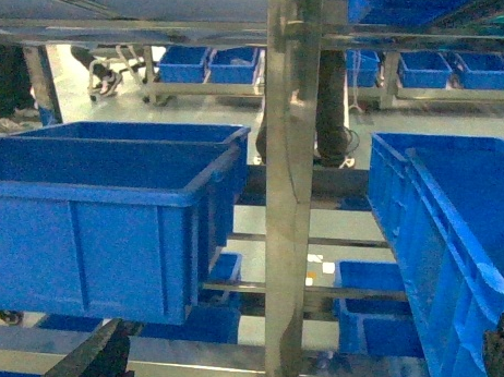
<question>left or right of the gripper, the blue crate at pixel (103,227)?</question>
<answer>Left.</answer>
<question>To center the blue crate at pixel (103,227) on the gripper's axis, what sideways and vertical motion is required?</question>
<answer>0.198 metres to the left, 0.186 metres down.</answer>
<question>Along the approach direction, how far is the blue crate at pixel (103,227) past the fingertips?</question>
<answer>0.352 metres.</answer>
